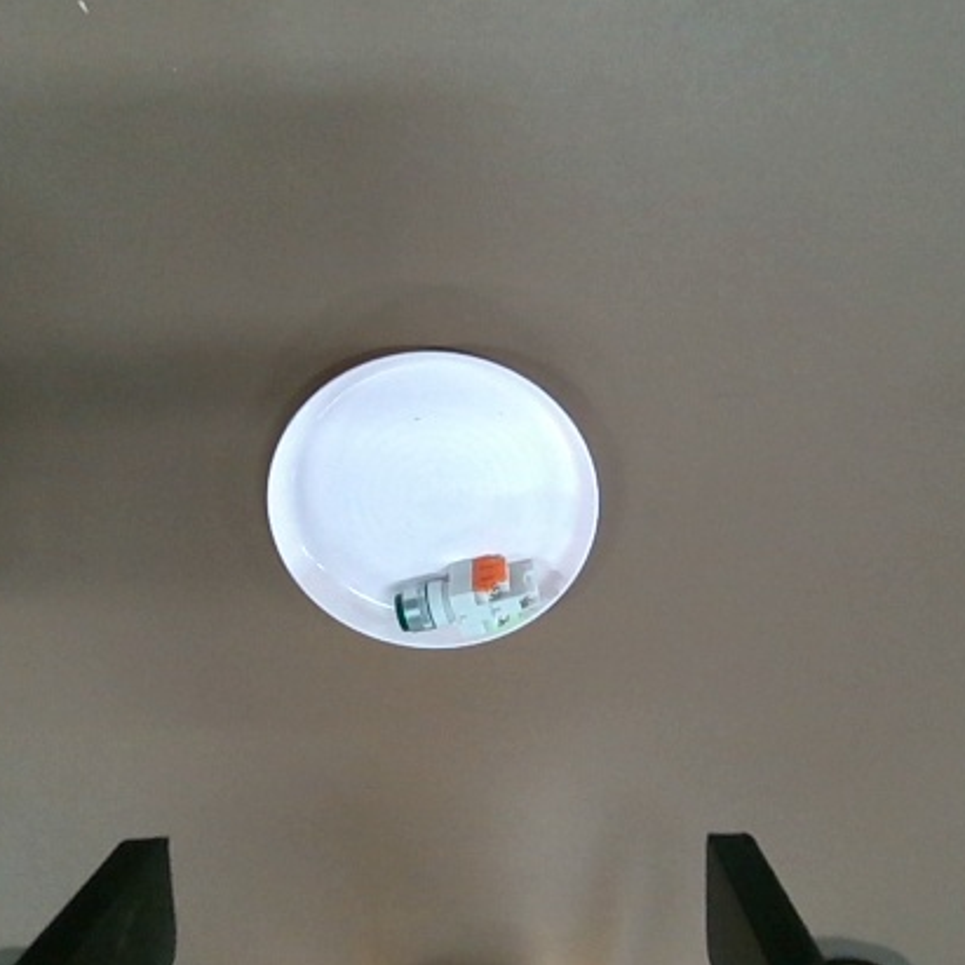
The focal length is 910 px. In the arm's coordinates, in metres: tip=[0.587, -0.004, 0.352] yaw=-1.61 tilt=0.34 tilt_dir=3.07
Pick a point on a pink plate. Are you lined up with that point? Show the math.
Pink plate: at (423, 461)
Spot straight below the gripper: (476, 337)
Offset right in the image ≈ -0.031 m
Offset up in the image ≈ -0.069 m
Image right, in the arm's axes = (cos(yaw), sin(yaw)) = (cos(-1.61), sin(-1.61)) = (-0.039, -0.999)
Image up, in the arm's axes = (-sin(yaw), cos(yaw)) = (0.999, -0.039)
Move = offset right · image right + offset up · image up = -0.031 · (-0.039, -0.999) + (-0.069) · (0.999, -0.039) = (-0.068, 0.034) m
Goal = tip + move = (0.587, -0.004) + (-0.068, 0.034) = (0.519, 0.030) m
Length of the move = √((-0.068)² + 0.034²) = 0.076 m
Lined up (within 0.02 m)? 0.076 ≥ 0.02, so no
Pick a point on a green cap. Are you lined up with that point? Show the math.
Green cap: at (459, 595)
Spot straight below the gripper: (476, 337)
Offset right in the image ≈ -0.012 m
Offset up in the image ≈ -0.142 m
Image right, in the arm's axes = (cos(yaw), sin(yaw)) = (cos(-1.61), sin(-1.61)) = (-0.039, -0.999)
Image up, in the arm's axes = (-sin(yaw), cos(yaw)) = (0.999, -0.039)
Move = offset right · image right + offset up · image up = -0.012 · (-0.039, -0.999) + (-0.142) · (0.999, -0.039) = (-0.141, 0.018) m
Goal = tip + move = (0.587, -0.004) + (-0.141, 0.018) = (0.446, 0.014) m
Length of the move = √((-0.141)² + 0.018²) = 0.142 m
Lined up (within 0.02 m)? 0.142 ≥ 0.02, so no
